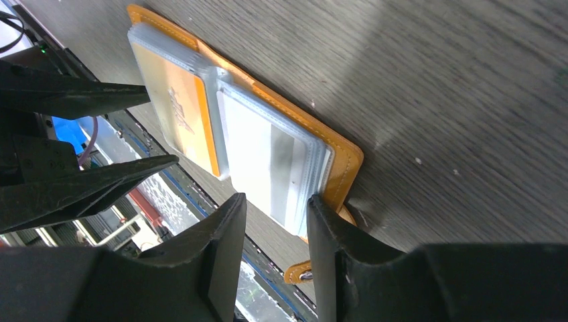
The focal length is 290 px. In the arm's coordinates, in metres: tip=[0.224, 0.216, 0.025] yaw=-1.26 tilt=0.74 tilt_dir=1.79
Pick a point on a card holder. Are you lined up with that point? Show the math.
Card holder: pixel (182, 76)
Going straight down, the gripper lands at: (286, 189)
Error right in the image ≈ -0.064 m
Error up in the image ≈ 0.045 m
Image right, in the arm's axes = (cos(yaw), sin(yaw)) = (cos(-1.26), sin(-1.26)) = (0.306, -0.952)
Image up, in the arm's axes = (-sin(yaw), cos(yaw)) = (0.952, 0.306)
Move = error right × image right + error up × image up = -0.064 × (0.306, -0.952) + 0.045 × (0.952, 0.306) = (0.023, 0.075) m
New position = tip + move = (0.224, 0.216) + (0.023, 0.075) = (0.247, 0.291) m
Distance to move = √(0.023² + 0.075²) = 0.078 m
Lined up (within 0.02 m)? 0.078 ≥ 0.02, so no
